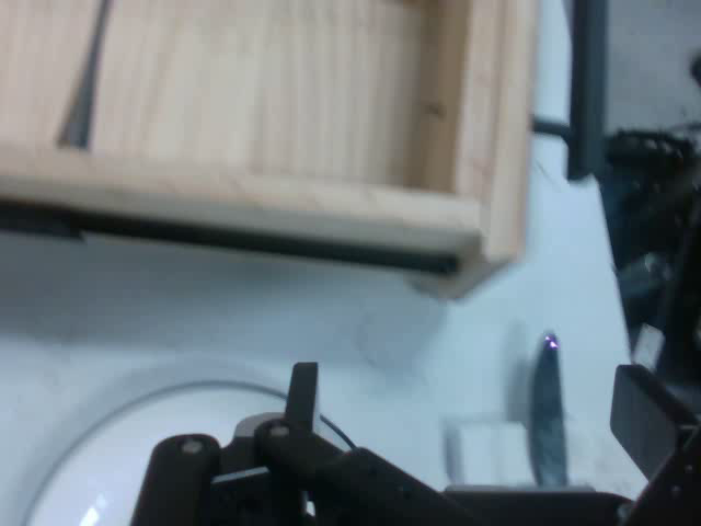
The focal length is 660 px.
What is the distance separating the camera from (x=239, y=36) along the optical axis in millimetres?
405

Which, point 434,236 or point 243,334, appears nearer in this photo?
point 434,236

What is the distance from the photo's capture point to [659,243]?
718 millimetres

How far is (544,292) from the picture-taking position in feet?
1.25

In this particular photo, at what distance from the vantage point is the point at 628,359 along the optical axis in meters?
0.38

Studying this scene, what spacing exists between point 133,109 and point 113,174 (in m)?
0.12

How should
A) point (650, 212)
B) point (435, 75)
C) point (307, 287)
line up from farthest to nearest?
point (650, 212)
point (435, 75)
point (307, 287)

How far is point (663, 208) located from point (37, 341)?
24.12 inches

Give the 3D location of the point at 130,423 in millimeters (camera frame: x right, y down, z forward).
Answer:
(-112, 82, 340)

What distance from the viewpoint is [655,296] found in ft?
2.24

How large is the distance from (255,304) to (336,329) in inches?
1.85

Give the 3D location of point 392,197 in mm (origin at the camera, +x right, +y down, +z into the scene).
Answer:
(18, -28, 283)

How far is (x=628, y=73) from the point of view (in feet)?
3.83

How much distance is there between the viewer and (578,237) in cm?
39.3

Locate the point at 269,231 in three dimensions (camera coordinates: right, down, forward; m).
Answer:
(-0.038, -0.014, 0.308)

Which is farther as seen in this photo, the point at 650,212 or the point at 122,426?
the point at 650,212

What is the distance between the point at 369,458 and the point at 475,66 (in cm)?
22.9

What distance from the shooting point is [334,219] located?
284 mm

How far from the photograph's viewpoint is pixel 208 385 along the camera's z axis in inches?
13.80

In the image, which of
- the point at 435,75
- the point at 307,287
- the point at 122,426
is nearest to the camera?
the point at 122,426

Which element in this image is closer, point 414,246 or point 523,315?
point 414,246

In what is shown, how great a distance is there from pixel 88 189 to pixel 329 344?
5.84 inches

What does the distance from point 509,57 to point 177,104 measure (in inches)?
7.66
